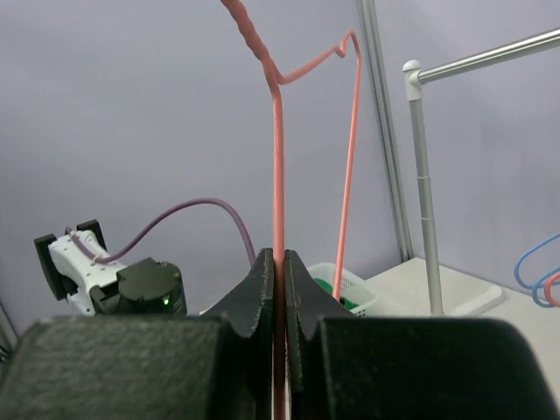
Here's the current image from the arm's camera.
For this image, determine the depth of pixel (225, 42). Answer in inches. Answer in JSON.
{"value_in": 31.3}

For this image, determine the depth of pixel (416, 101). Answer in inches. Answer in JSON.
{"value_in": 22.7}

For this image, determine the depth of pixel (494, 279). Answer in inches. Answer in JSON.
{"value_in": 32.8}

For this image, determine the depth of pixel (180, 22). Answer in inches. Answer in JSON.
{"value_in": 29.7}

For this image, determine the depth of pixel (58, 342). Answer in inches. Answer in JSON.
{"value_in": 1.3}

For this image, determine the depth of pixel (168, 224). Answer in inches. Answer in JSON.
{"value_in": 31.9}

